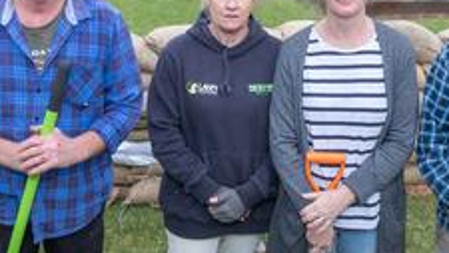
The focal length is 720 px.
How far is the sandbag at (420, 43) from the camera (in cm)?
452.0
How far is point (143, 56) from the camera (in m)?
4.316
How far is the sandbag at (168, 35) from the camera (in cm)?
435.9
